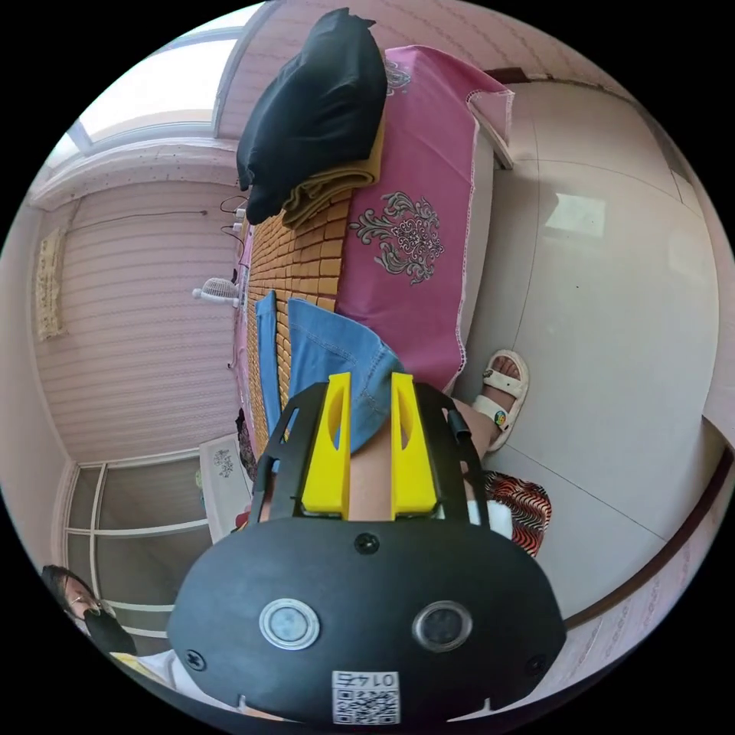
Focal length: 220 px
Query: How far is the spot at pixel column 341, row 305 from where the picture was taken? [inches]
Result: 8.7 in, roughly.
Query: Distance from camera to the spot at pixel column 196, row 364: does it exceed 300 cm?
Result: no
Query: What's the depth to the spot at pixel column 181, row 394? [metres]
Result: Somewhere near 1.459 m.
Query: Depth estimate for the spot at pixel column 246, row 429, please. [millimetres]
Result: The spot at pixel column 246, row 429 sits about 1339 mm away.
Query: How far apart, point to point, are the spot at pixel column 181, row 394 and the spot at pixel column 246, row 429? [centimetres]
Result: roughly 82.8 cm
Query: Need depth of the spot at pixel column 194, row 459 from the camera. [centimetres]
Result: About 166.2 cm from the camera.
